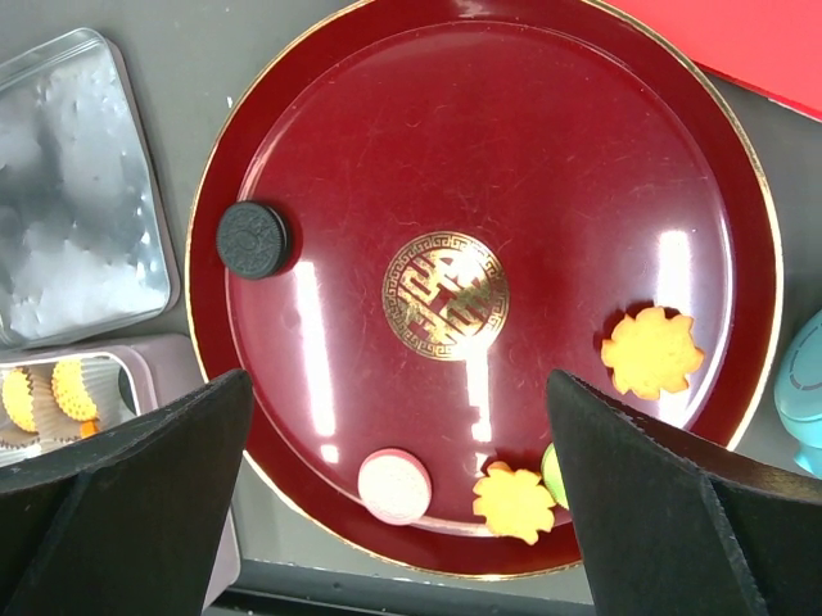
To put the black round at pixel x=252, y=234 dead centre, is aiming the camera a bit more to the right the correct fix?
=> No
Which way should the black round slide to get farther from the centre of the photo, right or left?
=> Left
